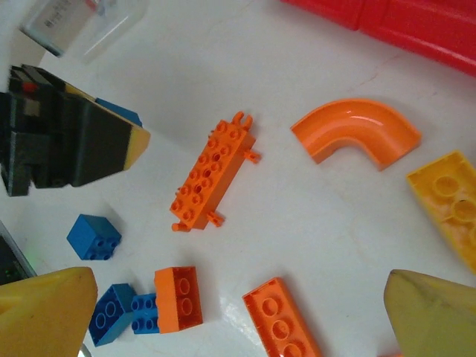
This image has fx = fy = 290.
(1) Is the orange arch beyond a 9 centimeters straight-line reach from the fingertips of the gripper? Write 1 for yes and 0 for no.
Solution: 1
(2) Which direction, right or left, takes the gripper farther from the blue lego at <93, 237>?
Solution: right
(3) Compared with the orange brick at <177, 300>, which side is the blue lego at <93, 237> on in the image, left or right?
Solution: left
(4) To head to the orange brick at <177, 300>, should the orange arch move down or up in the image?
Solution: down
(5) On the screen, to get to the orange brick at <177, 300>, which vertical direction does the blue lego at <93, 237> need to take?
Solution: down
